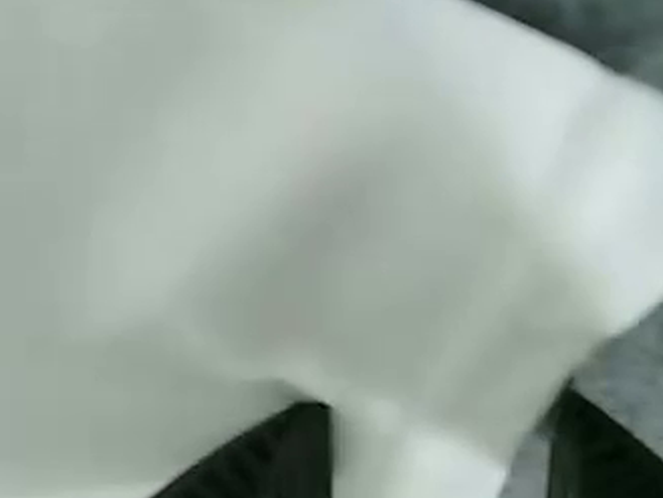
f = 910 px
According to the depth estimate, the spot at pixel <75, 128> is 94 mm from the camera.
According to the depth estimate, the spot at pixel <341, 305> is 110 mm from the camera.
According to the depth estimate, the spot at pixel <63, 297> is 105 mm from the camera.
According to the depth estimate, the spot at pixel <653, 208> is 104 mm from the camera.
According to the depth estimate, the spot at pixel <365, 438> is 122 mm from the camera.
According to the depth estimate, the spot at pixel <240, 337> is 111 mm from the camera.
